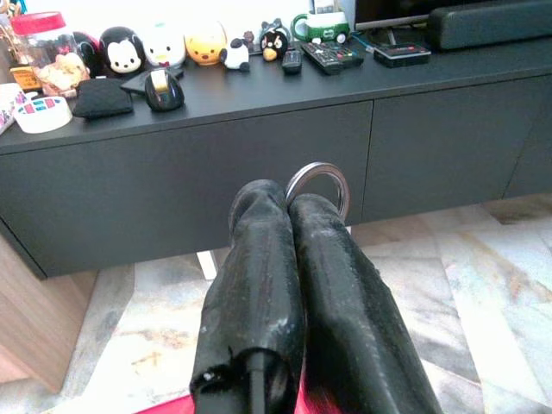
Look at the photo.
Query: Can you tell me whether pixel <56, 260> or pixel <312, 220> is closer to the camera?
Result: Pixel <312, 220>.
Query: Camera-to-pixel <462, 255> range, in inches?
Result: 41.2 inches.
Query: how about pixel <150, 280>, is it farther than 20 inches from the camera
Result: Yes.
